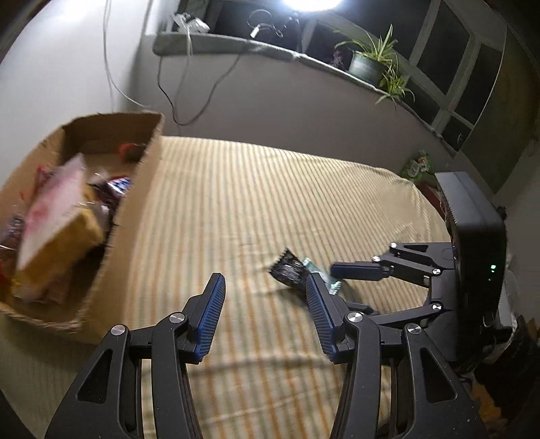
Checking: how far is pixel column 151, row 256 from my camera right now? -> 15.9 centimeters
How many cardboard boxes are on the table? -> One box
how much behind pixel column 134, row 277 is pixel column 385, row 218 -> 16.5 centimeters
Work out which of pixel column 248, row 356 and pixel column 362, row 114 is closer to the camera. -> pixel column 248, row 356
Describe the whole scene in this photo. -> A light wooden table stands near a window, with an open cardboard box full of assorted packaged items on its left side. On the right, a black robotic device reaches in over the table near a small dark and pale item, and black gripper fingers show at the bottom edge. Cables and a green plant sit on the ledge behind the table.
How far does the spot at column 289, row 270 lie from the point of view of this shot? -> 17.4 centimeters
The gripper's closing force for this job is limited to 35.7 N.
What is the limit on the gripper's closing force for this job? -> The gripper's closing force is limited to 35.7 N.
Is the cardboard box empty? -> No, it has items in it
